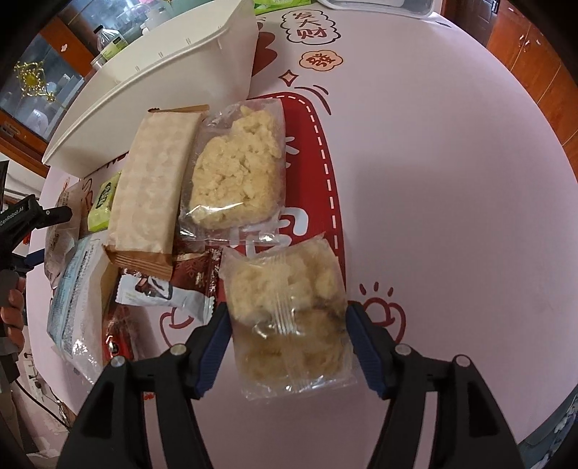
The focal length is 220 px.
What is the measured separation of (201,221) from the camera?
0.411ft

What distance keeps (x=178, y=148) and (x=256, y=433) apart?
0.682 feet

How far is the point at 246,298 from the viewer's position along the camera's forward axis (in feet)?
0.354

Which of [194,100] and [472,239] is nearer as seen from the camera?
[472,239]

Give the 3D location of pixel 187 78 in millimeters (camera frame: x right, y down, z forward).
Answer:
(-80, -133, 120)

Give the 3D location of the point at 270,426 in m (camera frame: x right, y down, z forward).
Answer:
(-0.014, 0.123, 0.115)

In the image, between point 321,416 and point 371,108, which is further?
point 371,108

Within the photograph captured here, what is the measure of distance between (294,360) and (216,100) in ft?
0.673

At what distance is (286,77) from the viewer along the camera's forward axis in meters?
0.179

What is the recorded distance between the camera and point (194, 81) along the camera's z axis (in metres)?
0.126

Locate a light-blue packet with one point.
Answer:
[72,289]

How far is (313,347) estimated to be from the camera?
0.339 ft

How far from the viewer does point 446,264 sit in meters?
0.120

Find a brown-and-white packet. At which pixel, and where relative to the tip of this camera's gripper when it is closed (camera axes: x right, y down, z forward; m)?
(163, 292), offset (-0.083, -0.008, -0.005)

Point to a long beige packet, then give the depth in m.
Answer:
(152, 188), 0.122 m

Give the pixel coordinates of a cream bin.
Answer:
(145,90)

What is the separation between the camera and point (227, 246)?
0.467ft

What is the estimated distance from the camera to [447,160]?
13.4cm

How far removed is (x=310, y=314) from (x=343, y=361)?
34mm

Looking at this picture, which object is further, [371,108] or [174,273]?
[371,108]

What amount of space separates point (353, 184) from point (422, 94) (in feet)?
0.467
